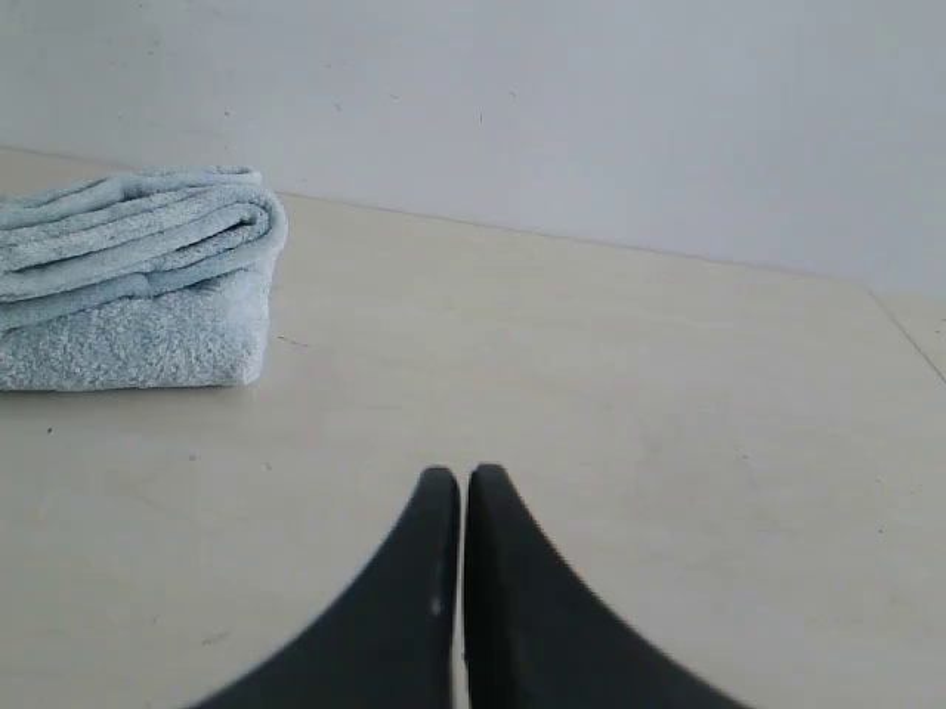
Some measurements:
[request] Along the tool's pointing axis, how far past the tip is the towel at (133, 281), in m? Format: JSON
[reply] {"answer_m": 0.282}
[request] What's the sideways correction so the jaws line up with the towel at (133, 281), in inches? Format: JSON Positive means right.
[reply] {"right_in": -7.1}
